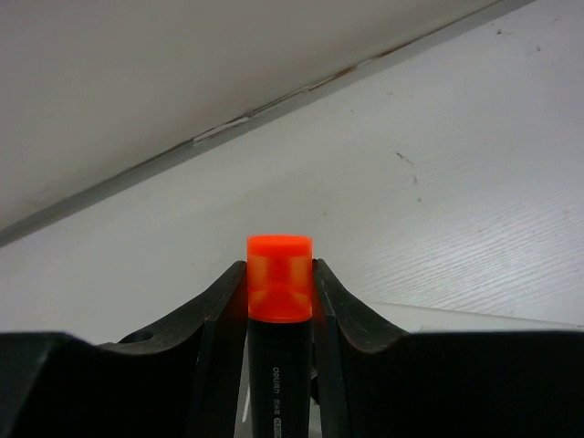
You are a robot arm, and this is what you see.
- Need depth of the spot at (x=534, y=57) from the camera.
(a) 245 millimetres
(b) 357 millimetres
- b
- Tell me the distance from the camera to the spot at (x=41, y=217).
(a) 328 millimetres
(b) 124 millimetres
(c) 534 millimetres
(d) 201 millimetres
- c
- Checking: how far is the spot at (x=276, y=312) from my camera right now?
(a) 641 millimetres
(b) 296 millimetres
(c) 136 millimetres
- c
- Next, the distance between the spot at (x=188, y=108) and the spot at (x=276, y=312).
(a) 385 millimetres
(b) 180 millimetres
- a
- How far is the spot at (x=124, y=303) from where the picture was taken?
(a) 862 millimetres
(b) 1798 millimetres
(c) 413 millimetres
(d) 3752 millimetres
- c
- Need the farther of the spot at (x=188, y=108) and the spot at (x=472, y=170) from the camera.
(a) the spot at (x=188, y=108)
(b) the spot at (x=472, y=170)
- a
- Tell me the distance from the viewpoint to the spot at (x=298, y=347).
(a) 141 millimetres
(b) 205 millimetres
- a
